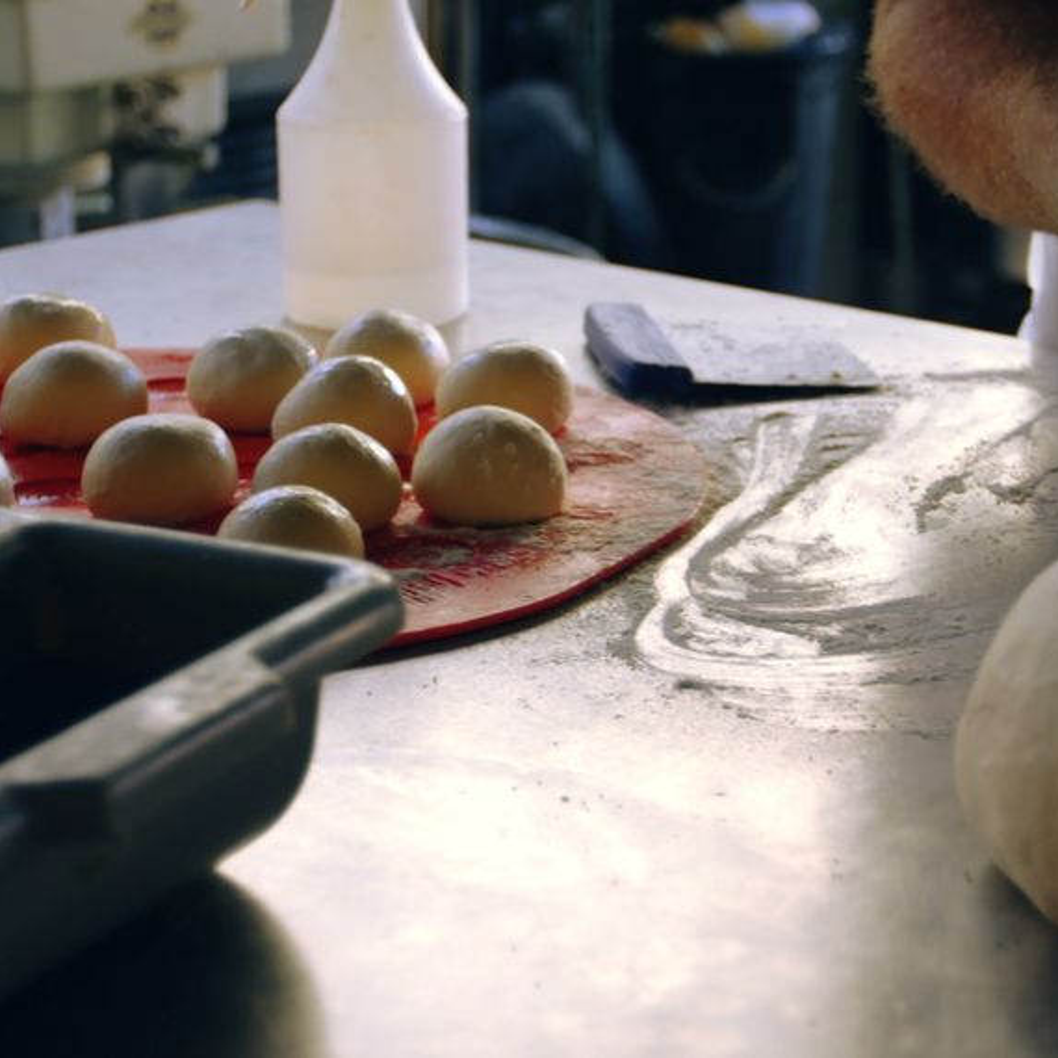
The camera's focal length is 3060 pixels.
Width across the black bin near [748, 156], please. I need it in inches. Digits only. 13.0
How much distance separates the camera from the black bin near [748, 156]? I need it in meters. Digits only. 4.346
